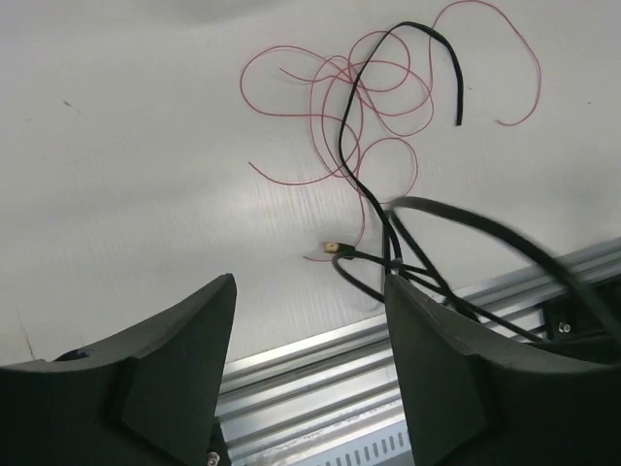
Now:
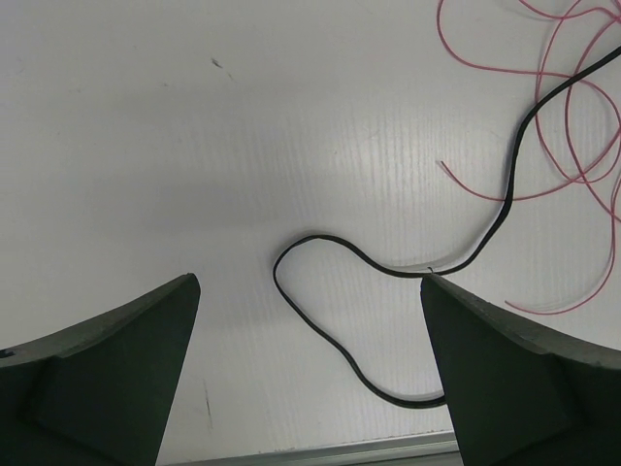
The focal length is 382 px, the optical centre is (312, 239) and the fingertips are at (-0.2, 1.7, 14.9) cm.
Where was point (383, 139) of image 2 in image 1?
[208, 156]
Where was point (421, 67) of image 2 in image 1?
[231, 115]
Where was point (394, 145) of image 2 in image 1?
[216, 161]
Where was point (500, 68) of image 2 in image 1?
[283, 114]
